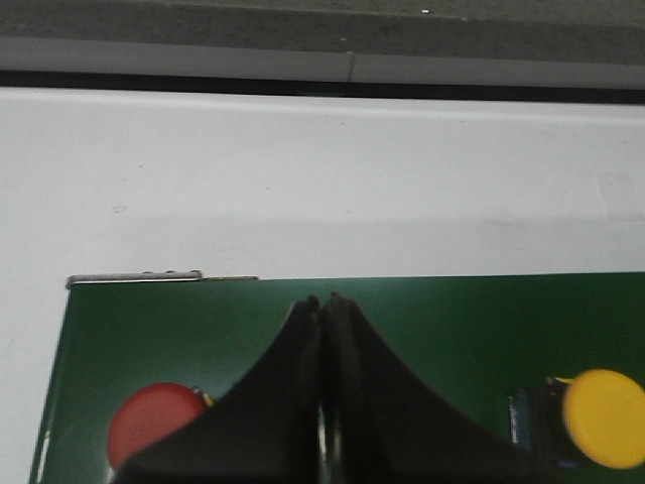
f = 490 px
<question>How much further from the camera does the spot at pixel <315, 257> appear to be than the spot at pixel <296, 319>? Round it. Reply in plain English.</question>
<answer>The spot at pixel <315, 257> is farther from the camera than the spot at pixel <296, 319> by 26 centimeters.</answer>
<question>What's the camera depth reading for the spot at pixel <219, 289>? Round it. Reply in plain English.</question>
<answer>The spot at pixel <219, 289> appears at a camera distance of 29 centimeters.</answer>
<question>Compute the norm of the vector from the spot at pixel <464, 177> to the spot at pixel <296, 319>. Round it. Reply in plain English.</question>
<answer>distance from the spot at pixel <464, 177> to the spot at pixel <296, 319> is roughly 33 centimeters</answer>
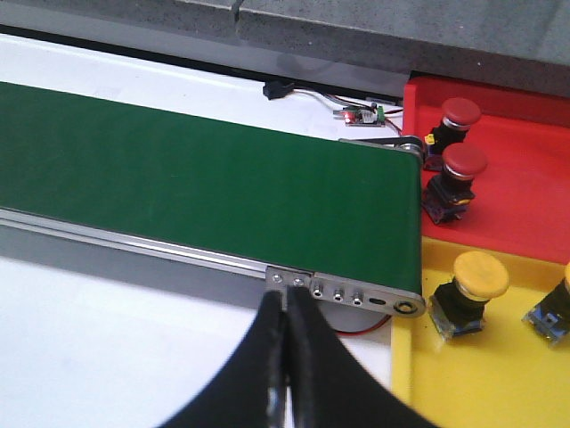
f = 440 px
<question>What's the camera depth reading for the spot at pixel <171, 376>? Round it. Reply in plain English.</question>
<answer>The spot at pixel <171, 376> appears at a camera distance of 33 centimeters.</answer>
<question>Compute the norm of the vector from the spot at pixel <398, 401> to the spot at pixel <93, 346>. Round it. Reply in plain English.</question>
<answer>distance from the spot at pixel <398, 401> to the spot at pixel <93, 346> is roughly 33 centimeters</answer>
